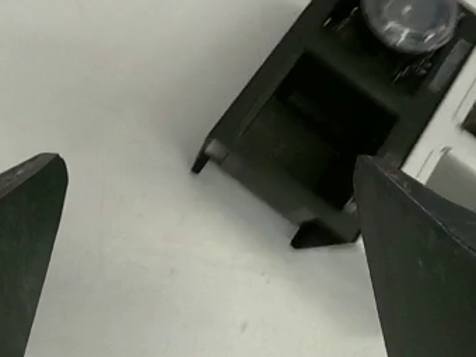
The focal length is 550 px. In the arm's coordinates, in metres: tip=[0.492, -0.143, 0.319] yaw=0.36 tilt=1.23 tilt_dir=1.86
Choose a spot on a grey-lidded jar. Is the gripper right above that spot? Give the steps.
Grey-lidded jar: pixel (409, 6)
Going straight down, the gripper lands at: (152, 251)
Gap right in the picture: about 0.143 m
Gap up in the picture: about 0.136 m
Picture right, in the arm's axes = (cos(yaw), sin(yaw)) = (cos(0.36), sin(0.36)) = (0.936, 0.352)
Picture up, in the arm's axes = (-sin(yaw), cos(yaw)) = (-0.352, 0.936)
Move = gap right * picture right + gap up * picture up = 0.143 * (0.936, 0.352) + 0.136 * (-0.352, 0.936) = (0.086, 0.178) m
Goal = tip + move = (0.492, -0.143) + (0.086, 0.178) = (0.578, 0.035) m
Distance to move = sqrt(0.086^2 + 0.178^2) = 0.198 m
Lined up (within 0.02 m)? 0.198 >= 0.02, so no
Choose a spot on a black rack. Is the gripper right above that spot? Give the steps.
Black rack: pixel (311, 130)
Going straight down, the gripper lands at: (152, 251)
Gap right in the picture: about 0.124 m
Gap up in the picture: about 0.097 m
Picture right, in the arm's axes = (cos(yaw), sin(yaw)) = (cos(0.36), sin(0.36)) = (0.936, 0.352)
Picture up, in the arm's axes = (-sin(yaw), cos(yaw)) = (-0.352, 0.936)
Move = gap right * picture right + gap up * picture up = 0.124 * (0.936, 0.352) + 0.097 * (-0.352, 0.936) = (0.082, 0.134) m
Goal = tip + move = (0.492, -0.143) + (0.082, 0.134) = (0.574, -0.009) m
Distance to move = sqrt(0.082^2 + 0.134^2) = 0.157 m
Lined up (within 0.02 m)? 0.157 >= 0.02, so no
